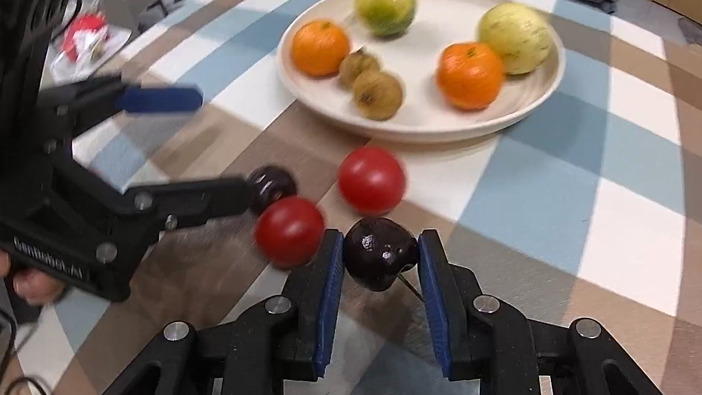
Can you estimate how far the cream plate at 451,9 is from the small red tomato at 371,172? Report lengths in cm. Just the number. 20
Looking at the small red tomato at 371,172, how wide is it? Report lengths in cm. Just the number. 3
